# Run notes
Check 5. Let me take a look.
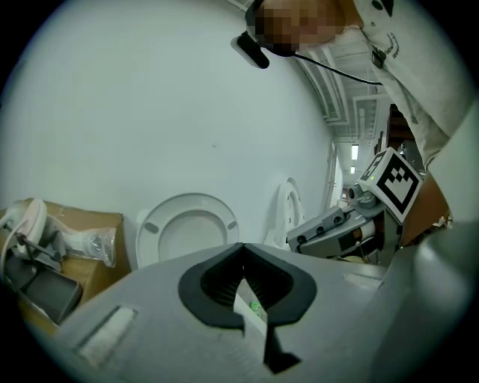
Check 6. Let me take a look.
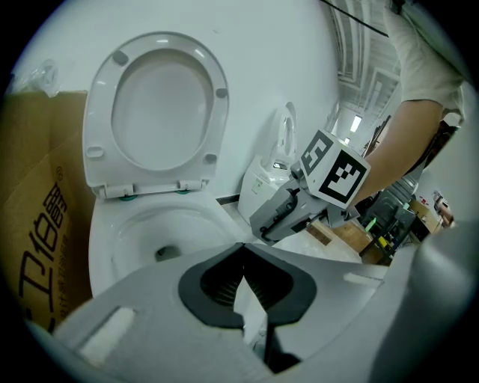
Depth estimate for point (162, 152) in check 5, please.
Roughly 41.4 cm.

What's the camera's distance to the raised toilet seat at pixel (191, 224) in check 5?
33.0 cm from the camera.

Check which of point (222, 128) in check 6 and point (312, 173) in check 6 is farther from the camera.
I think point (222, 128) in check 6.

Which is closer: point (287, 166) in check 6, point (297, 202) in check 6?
Point (297, 202) in check 6, it seems.

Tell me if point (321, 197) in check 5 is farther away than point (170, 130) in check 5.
yes

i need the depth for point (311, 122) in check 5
It's roughly 130.0 cm from the lens.

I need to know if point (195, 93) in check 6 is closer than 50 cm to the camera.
yes

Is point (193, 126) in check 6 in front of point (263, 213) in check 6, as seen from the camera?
no

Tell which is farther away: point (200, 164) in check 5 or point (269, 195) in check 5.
Point (269, 195) in check 5 is further away.

